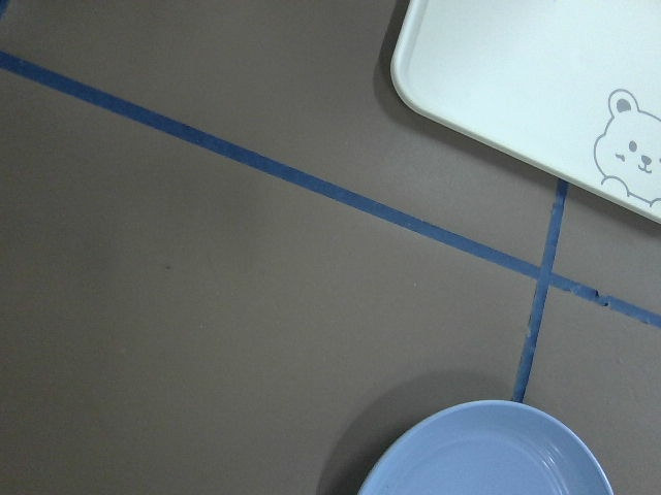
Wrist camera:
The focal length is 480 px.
[request] Where along the depth axis is the surface at [82, 369], counting from the camera? Measure in cm. Round it.
[reply] 27
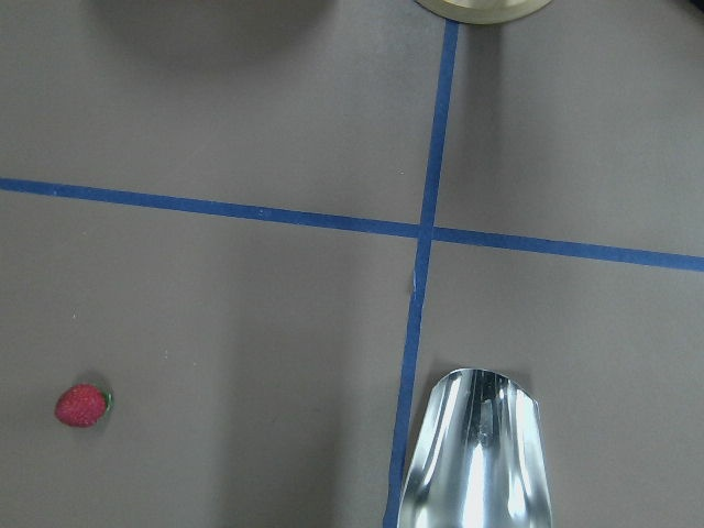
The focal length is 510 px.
[request] Where along the depth axis is the surface at [635, 505], counting from the camera? Measure in cm. Round it.
[reply] 35
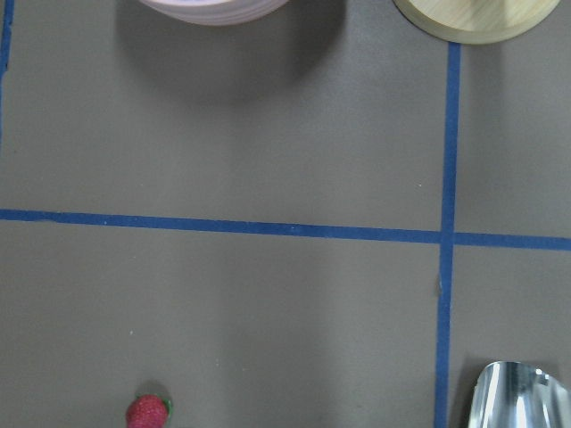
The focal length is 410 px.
[request] Where along the depth axis is the surface at [149, 322], counting from the camera? Measure in cm. Round it.
[reply] 35
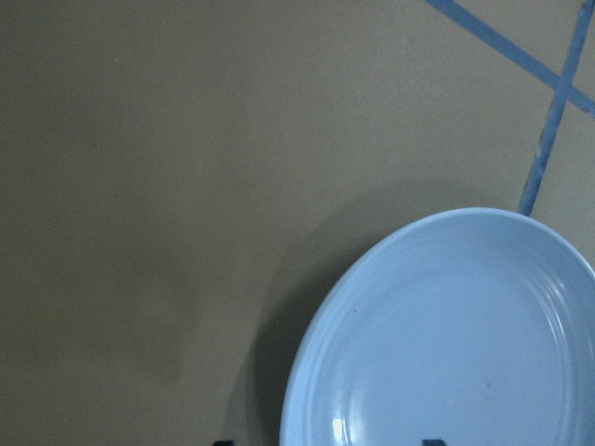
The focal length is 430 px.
[request] Where along the depth axis is the surface at [31, 82], counting from the camera? Measure in cm. Round it.
[reply] 17
